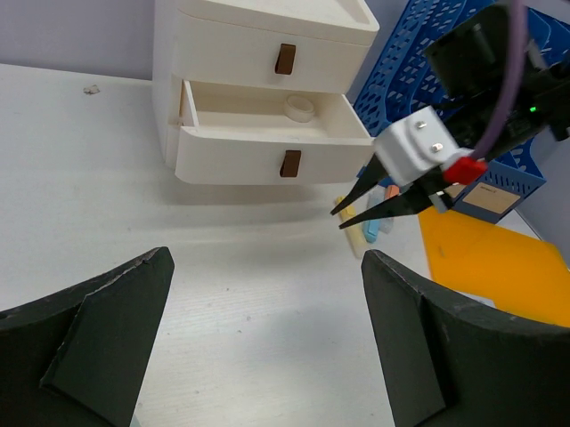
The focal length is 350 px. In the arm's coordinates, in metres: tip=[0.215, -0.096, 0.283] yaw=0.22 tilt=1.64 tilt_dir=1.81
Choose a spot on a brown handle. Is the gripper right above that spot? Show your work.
Brown handle: pixel (286, 60)
Where the gripper would land: (188, 415)
Gap right in the picture ≈ 0.032 m
Gap up in the picture ≈ 0.360 m
Picture right, in the arm's axes = (cos(yaw), sin(yaw)) = (cos(0.22), sin(0.22)) = (0.976, 0.218)
Picture up, in the arm's axes = (-sin(yaw), cos(yaw)) = (-0.218, 0.976)
Move = gap right · picture right + gap up · picture up = 0.032 · (0.976, 0.218) + 0.360 · (-0.218, 0.976) = (-0.047, 0.358) m
Target = tip + move = (0.215, -0.096) + (-0.047, 0.358) = (0.168, 0.262) m
Distance to move = √((-0.047)² + 0.358²) = 0.361 m
Lined up (within 0.02 m)? 0.361 ≥ 0.02, so no
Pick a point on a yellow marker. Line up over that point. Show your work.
Yellow marker: pixel (357, 240)
Where the gripper would land: (188, 415)
Gap right in the picture ≈ 0.214 m
Gap up in the picture ≈ 0.259 m
Picture right, in the arm's axes = (cos(yaw), sin(yaw)) = (cos(0.22), sin(0.22)) = (0.976, 0.218)
Picture up, in the arm's axes = (-sin(yaw), cos(yaw)) = (-0.218, 0.976)
Move = gap right · picture right + gap up · picture up = 0.214 · (0.976, 0.218) + 0.259 · (-0.218, 0.976) = (0.152, 0.299) m
Target = tip + move = (0.215, -0.096) + (0.152, 0.299) = (0.367, 0.203) m
Distance to move = √(0.152² + 0.299²) = 0.335 m
Lined up already (within 0.02 m)? 0.335 ≥ 0.02, so no
